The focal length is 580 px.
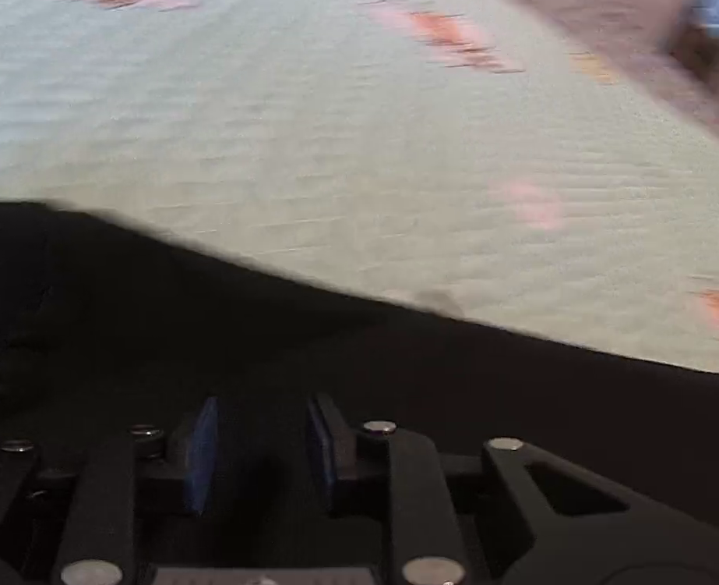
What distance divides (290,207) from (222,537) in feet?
0.52

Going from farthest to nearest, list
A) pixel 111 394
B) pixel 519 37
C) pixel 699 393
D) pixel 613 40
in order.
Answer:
1. pixel 613 40
2. pixel 519 37
3. pixel 699 393
4. pixel 111 394

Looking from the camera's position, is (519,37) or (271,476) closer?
(271,476)

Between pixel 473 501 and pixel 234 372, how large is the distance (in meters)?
0.10

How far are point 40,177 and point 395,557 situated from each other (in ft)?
0.69

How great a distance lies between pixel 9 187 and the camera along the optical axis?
19.5cm

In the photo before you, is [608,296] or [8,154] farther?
[608,296]

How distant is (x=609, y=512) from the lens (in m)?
0.08

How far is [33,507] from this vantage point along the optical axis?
0.07 m

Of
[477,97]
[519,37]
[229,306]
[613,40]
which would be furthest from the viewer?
[613,40]

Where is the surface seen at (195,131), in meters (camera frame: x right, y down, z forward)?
(-0.080, -0.079, 0.269)

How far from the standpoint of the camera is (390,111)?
0.37 metres

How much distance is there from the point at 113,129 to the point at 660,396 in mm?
313

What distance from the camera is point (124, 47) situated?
29.4cm

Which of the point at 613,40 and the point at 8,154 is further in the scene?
the point at 613,40

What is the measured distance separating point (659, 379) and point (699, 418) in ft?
0.14

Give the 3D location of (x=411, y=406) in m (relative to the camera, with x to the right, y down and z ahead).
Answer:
(0.019, 0.041, 0.205)

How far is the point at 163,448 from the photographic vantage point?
3.94 inches

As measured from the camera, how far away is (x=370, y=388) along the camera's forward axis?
202mm

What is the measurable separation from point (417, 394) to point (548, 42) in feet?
2.40

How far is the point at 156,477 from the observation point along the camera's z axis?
0.09 m

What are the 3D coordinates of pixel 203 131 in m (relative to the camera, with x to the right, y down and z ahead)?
(-0.076, -0.080, 0.273)

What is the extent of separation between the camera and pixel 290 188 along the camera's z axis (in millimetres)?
273
